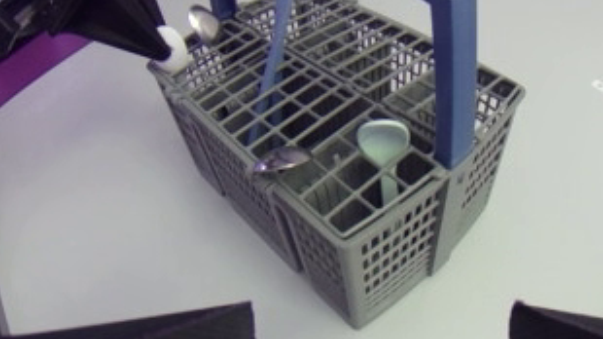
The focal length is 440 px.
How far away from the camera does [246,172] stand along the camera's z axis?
234 millimetres

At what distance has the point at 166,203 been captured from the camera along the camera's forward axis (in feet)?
1.238

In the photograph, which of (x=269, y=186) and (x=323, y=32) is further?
(x=323, y=32)

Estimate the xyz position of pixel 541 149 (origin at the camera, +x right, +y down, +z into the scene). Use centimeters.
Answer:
(21.1, -2.1, 35.2)

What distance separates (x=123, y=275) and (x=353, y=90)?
9.29 inches

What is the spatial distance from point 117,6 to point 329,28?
14.5 centimetres

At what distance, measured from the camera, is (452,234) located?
0.273 meters

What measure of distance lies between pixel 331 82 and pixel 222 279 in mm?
165

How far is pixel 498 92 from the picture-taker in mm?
236

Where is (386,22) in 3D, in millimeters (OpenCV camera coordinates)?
(56, -103, 294)

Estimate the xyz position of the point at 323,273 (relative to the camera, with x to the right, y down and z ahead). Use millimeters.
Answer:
(12, 59, 245)

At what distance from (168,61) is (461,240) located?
0.245m

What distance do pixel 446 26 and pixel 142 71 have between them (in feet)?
1.504

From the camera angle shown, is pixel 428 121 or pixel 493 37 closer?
pixel 428 121

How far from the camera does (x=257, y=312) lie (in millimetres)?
297

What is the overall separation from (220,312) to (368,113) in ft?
0.533

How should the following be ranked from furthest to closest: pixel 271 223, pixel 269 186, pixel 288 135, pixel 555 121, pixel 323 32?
1. pixel 555 121
2. pixel 323 32
3. pixel 271 223
4. pixel 288 135
5. pixel 269 186

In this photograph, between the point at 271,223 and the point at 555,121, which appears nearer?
the point at 271,223

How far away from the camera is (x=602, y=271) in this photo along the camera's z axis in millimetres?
265

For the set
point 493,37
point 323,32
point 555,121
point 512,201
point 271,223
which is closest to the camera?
point 271,223

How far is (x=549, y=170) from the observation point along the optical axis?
33.5cm

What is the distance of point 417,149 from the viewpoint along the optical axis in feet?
0.716

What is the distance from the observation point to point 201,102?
27.0 centimetres
